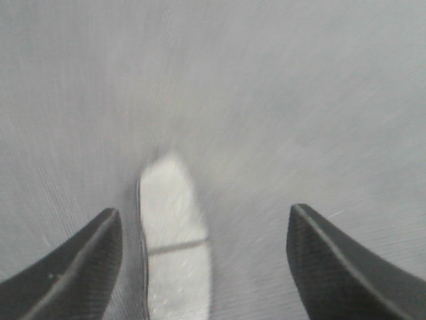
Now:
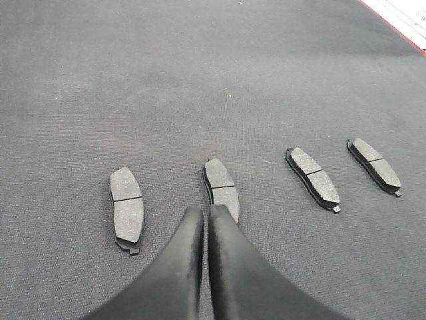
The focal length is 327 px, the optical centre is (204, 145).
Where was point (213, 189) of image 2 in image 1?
[151, 255]
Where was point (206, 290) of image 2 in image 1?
out of view
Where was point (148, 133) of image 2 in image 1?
[16, 82]
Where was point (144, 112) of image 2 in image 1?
[17, 22]
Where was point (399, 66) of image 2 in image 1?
out of view
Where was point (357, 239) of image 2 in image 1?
out of view
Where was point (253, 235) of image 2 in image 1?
out of view
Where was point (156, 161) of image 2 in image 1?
[25, 165]
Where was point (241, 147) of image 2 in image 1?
[234, 123]
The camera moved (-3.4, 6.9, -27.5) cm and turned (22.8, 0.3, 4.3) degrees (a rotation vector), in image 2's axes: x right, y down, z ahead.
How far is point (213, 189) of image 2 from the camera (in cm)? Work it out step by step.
Match in image 1: (151, 255)
Lens distortion: small
Without the rotation = (151, 255) rotated by (-22.8, -0.3, -4.3) degrees = (151, 439)
Parallax in y = 439 - 189 = 250 px
Pixels from centre = 439 - 145 = 294 px
Depth = (focal length × move down - pixels from centre × move ahead) / parallax = (327 × 6.9 - 294 × (-27.5)) / 250 = (2256.3 - (-8085)) / 250 = 10341.3 / 250 = 41.4 cm
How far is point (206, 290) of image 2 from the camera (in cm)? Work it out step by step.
Match in image 1: out of view, so can't triangulate
Depth ≈ 32.0 cm
